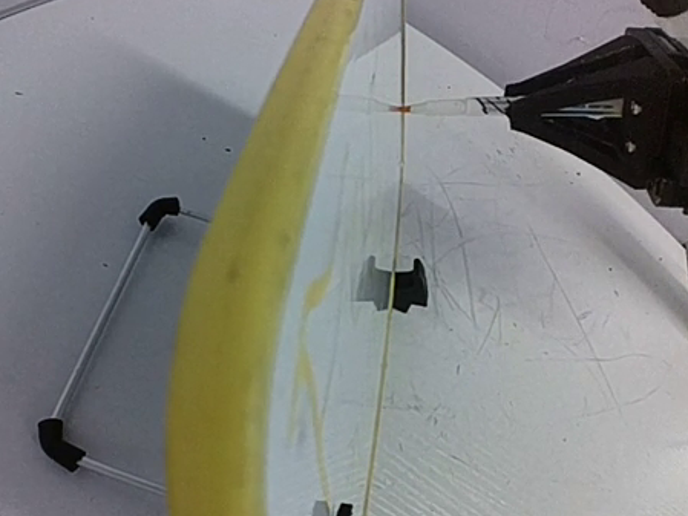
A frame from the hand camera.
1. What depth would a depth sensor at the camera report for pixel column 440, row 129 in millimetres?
approximately 483 mm
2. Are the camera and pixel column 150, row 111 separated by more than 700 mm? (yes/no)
no
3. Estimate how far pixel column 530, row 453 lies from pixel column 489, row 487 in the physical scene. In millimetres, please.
approximately 44 mm
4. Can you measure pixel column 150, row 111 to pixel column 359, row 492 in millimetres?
approximately 283 mm
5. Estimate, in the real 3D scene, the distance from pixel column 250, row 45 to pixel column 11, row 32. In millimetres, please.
approximately 213 mm
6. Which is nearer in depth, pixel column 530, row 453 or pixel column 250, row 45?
pixel column 530, row 453
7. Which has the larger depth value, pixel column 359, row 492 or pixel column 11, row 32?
pixel column 11, row 32
